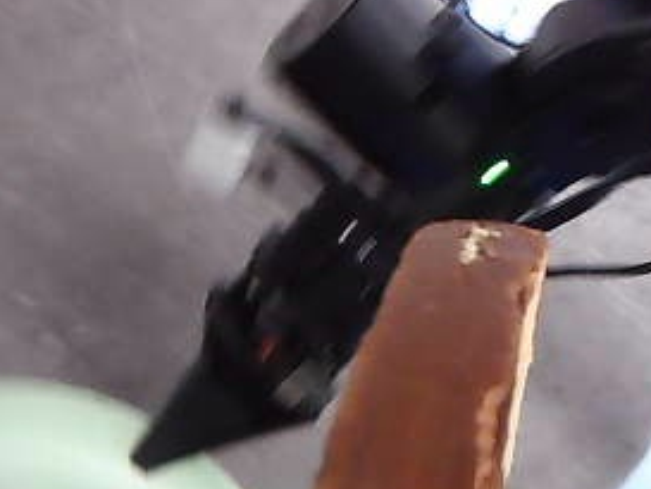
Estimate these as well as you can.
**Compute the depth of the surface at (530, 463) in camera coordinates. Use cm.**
roughly 65.7 cm

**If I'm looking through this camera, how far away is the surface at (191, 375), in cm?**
roughly 43.9 cm

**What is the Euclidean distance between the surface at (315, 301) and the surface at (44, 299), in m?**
roughly 0.277 m

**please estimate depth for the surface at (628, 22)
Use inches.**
roughly 14.3 in

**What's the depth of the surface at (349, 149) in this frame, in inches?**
roughly 15.2 in

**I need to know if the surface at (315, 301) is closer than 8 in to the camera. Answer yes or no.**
no

